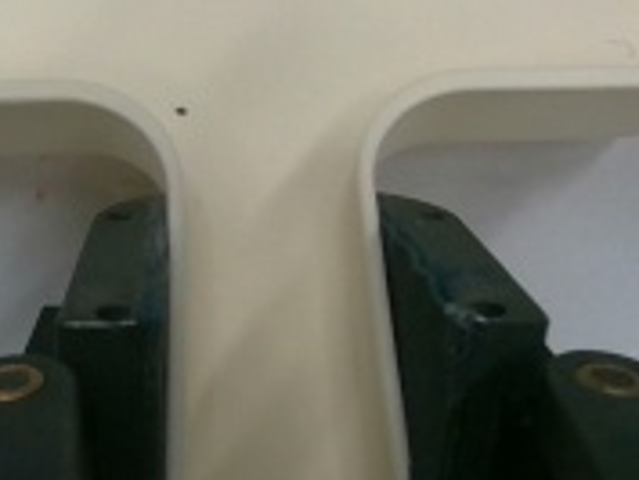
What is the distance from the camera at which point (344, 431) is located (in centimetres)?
10.2

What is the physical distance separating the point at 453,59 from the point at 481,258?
0.051 metres

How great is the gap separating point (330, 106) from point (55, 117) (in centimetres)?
4.3

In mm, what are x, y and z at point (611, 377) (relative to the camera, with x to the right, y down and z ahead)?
(28, 13, 77)

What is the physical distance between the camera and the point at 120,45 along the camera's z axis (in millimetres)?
127

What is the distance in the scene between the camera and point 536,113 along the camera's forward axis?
4.47 inches

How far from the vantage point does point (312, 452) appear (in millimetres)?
101

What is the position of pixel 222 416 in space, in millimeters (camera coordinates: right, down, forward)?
(-13, 23, 101)

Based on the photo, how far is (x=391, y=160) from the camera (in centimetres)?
13.6

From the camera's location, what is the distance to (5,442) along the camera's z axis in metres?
0.063

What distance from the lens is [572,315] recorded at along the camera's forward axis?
5.50 inches

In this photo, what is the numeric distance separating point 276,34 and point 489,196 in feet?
0.152

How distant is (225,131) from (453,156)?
42 mm

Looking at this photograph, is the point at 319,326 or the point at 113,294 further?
the point at 319,326

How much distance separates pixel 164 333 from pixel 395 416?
2.9 centimetres

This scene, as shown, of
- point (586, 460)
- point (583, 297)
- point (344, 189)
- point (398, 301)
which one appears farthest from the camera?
point (583, 297)

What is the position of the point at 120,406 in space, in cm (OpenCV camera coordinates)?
(-2.0, 1.6, 7.5)

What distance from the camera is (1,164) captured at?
0.134 m

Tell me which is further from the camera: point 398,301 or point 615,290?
point 615,290

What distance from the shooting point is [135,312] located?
0.247ft

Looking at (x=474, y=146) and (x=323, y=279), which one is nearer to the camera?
(x=323, y=279)

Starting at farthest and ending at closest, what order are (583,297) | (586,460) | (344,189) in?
(583,297) → (344,189) → (586,460)
